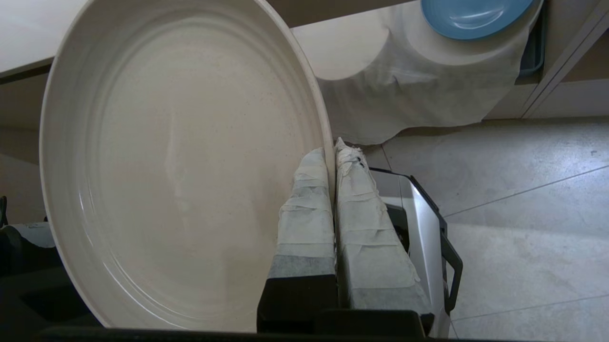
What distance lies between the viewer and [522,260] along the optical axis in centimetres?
94.0

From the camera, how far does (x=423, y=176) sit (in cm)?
108.5

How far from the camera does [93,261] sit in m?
0.19

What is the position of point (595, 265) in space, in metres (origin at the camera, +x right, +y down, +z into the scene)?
(0.815, 0.258, 0.860)

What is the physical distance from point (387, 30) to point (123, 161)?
632mm

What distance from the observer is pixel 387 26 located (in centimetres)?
66.6

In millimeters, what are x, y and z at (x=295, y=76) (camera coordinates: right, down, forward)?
(-5, -48, 152)

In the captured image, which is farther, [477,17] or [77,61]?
[477,17]

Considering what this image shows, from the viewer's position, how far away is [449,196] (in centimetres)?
104.4

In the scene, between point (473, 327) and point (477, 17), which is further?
point (473, 327)

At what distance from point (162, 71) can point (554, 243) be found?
44.33 inches

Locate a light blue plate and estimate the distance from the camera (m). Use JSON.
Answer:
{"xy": [470, 16], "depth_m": 0.587}

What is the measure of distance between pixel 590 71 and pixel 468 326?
0.82m

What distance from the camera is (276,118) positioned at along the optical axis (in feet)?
0.53

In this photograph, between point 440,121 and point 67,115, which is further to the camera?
point 440,121

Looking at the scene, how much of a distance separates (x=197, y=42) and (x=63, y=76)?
84mm

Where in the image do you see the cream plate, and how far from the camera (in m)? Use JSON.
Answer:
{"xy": [181, 161], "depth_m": 0.192}

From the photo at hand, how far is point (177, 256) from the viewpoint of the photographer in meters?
0.19

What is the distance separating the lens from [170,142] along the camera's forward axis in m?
0.19
